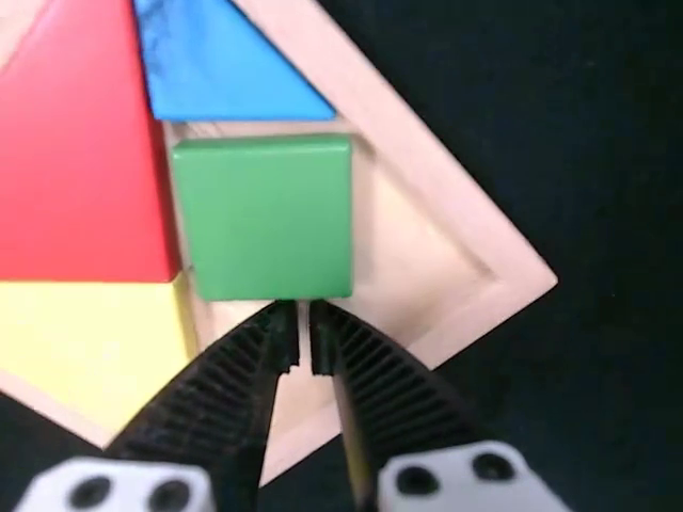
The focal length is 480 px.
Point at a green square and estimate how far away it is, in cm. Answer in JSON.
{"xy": [267, 200], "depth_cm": 10.0}
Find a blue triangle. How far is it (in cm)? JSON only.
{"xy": [211, 68], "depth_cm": 8.9}
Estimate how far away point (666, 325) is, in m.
0.12
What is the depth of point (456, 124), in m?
0.10
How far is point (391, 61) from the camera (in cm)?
9.5
